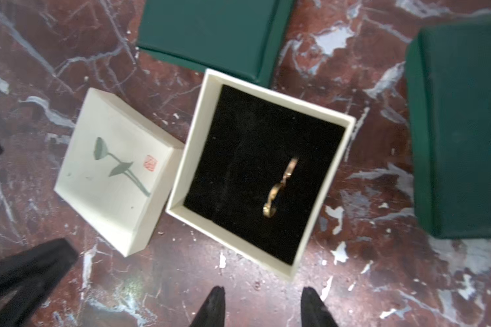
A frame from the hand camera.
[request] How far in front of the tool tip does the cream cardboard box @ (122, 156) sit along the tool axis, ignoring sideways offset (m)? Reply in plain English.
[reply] Approx. 0.086 m.
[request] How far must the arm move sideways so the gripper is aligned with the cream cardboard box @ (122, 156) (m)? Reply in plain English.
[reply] Around 0.102 m to the left.
